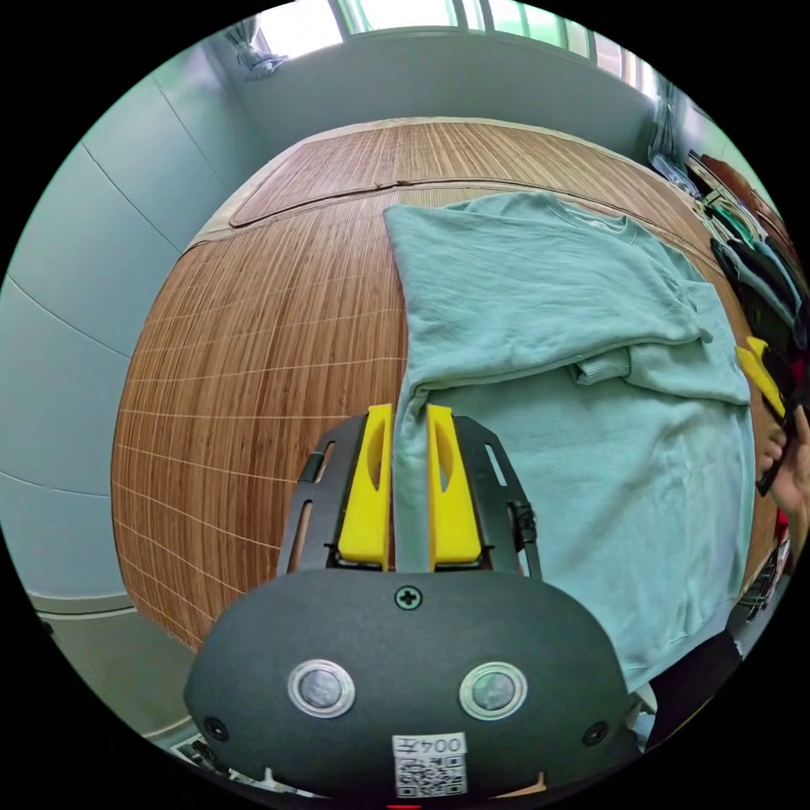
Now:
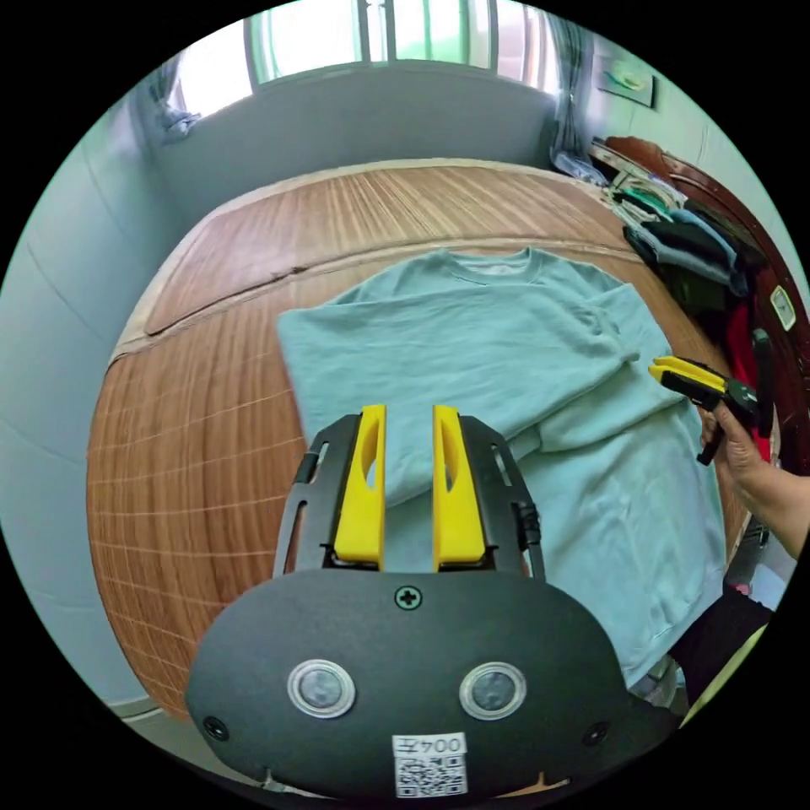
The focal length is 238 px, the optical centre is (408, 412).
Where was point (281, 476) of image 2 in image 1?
[364, 340]
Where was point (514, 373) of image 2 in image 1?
[610, 301]
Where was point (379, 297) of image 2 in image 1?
[487, 213]
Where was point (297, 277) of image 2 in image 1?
[401, 188]
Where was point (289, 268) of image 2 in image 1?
[393, 181]
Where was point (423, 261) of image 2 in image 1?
[529, 196]
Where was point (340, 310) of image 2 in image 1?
[449, 214]
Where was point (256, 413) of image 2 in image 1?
[348, 284]
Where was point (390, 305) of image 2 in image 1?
[497, 220]
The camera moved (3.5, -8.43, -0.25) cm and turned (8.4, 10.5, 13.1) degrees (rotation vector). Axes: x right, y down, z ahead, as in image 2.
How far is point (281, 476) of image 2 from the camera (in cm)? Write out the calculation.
In image 1: (364, 340)
Lens distortion: too large to triangulate
Depth ≈ 21.1 cm
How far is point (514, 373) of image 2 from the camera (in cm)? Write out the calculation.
In image 1: (610, 301)
Lens distortion: too large to triangulate
Depth ≈ 22.5 cm
